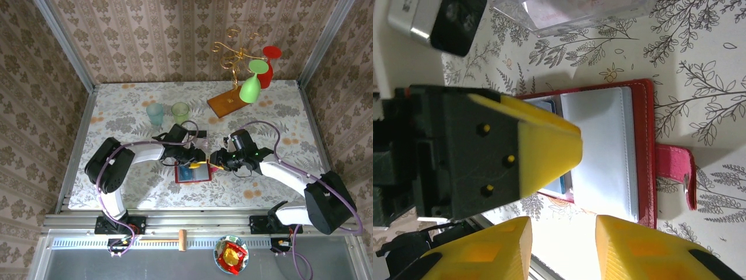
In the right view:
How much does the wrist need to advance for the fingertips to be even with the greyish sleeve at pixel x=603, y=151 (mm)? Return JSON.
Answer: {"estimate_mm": 77}
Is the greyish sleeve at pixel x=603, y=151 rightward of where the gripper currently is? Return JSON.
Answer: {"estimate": true}
